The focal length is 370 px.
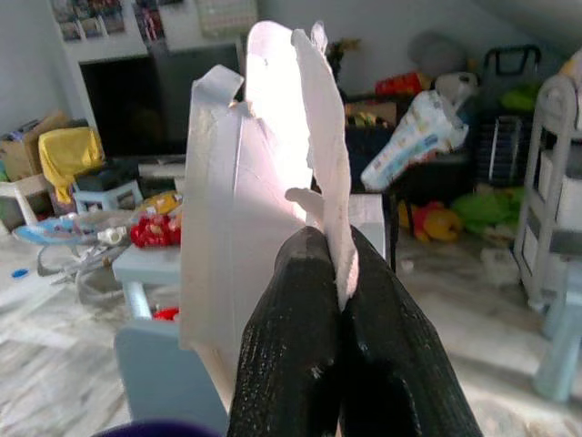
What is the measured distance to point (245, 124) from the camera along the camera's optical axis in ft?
0.415

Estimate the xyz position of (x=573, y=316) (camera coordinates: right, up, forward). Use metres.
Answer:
(0.712, -0.255, 0.921)

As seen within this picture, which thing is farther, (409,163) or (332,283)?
(409,163)

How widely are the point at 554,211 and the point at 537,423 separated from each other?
0.620 meters

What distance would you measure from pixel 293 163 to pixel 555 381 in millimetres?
1169

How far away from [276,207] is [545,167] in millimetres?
1471

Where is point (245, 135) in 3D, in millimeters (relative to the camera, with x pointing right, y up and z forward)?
(-16, 27, 126)

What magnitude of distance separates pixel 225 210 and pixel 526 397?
3.953 feet

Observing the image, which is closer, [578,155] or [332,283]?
[332,283]

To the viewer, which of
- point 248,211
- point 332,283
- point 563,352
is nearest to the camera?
point 332,283

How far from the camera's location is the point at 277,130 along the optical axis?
12.9cm

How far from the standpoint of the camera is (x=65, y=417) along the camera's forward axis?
1.074 meters

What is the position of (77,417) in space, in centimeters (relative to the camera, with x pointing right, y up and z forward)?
(-62.0, -59.0, 107.0)

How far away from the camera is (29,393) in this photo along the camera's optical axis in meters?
1.160

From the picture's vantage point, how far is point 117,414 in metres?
1.065

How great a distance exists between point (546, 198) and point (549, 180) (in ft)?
0.253

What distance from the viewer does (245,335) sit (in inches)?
2.40

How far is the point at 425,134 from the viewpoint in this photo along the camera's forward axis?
1.307m

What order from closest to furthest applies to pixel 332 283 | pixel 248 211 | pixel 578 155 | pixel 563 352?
pixel 332 283 < pixel 248 211 < pixel 563 352 < pixel 578 155

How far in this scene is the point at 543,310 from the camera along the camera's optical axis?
125.1 centimetres

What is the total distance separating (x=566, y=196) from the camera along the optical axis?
1097 millimetres

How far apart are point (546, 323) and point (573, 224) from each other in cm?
32.8
